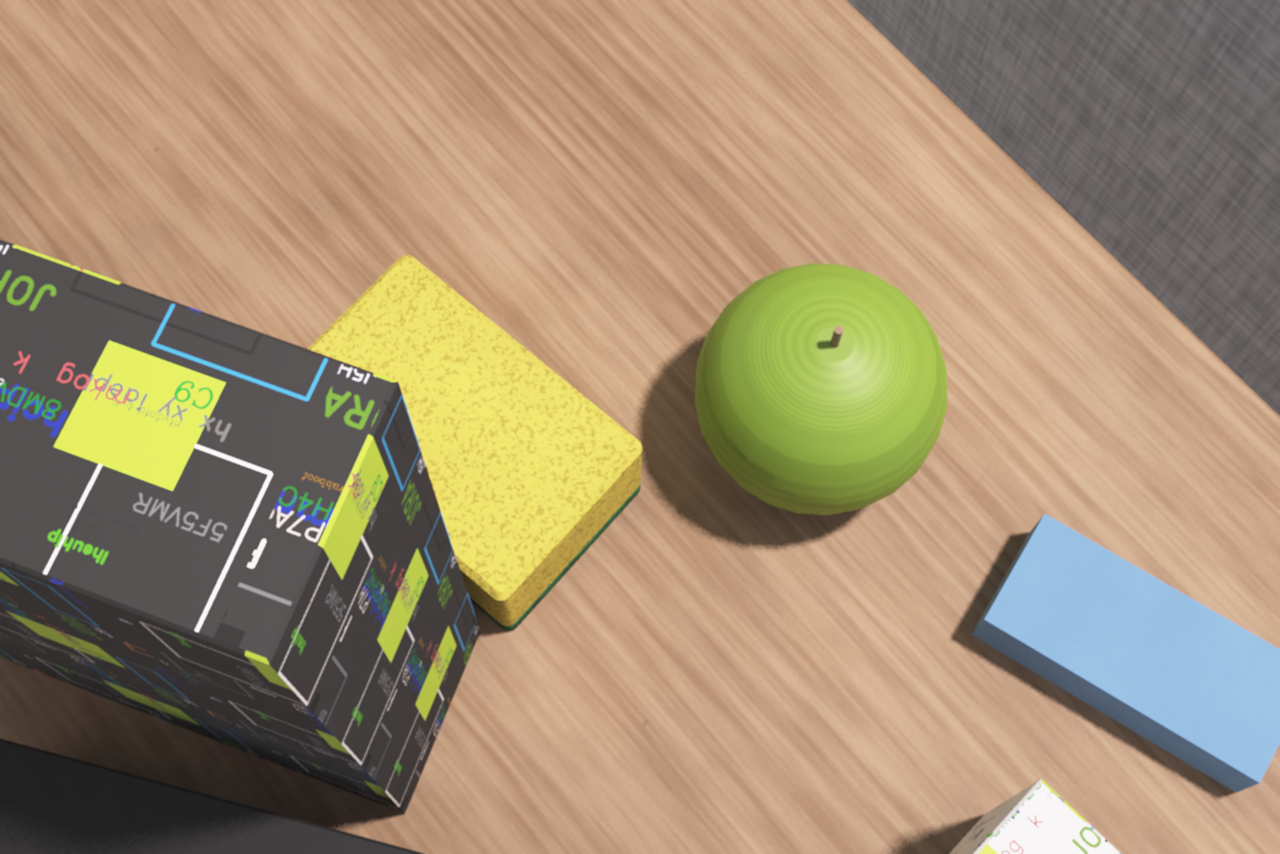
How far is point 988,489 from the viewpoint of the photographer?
0.534 metres

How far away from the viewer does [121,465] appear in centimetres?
31.4

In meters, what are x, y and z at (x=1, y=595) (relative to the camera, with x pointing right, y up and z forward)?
(-0.135, -0.036, 0.356)

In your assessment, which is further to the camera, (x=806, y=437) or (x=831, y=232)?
(x=831, y=232)

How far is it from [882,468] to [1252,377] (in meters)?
0.497

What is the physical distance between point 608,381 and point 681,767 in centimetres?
12.5

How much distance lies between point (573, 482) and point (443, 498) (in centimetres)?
3.8

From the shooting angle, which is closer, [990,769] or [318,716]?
[318,716]

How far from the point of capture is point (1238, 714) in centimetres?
49.0

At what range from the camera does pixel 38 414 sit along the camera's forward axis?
12.49 inches

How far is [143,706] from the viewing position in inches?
19.06

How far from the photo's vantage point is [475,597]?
50.4cm

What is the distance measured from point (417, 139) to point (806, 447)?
18.9 centimetres

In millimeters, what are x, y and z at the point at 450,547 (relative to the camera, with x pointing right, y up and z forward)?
(-48, -30, 425)

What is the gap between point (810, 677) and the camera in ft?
1.680

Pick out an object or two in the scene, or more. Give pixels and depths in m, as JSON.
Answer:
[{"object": "block", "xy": [1139, 653], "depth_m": 0.496}]

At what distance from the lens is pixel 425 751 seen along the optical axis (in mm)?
493
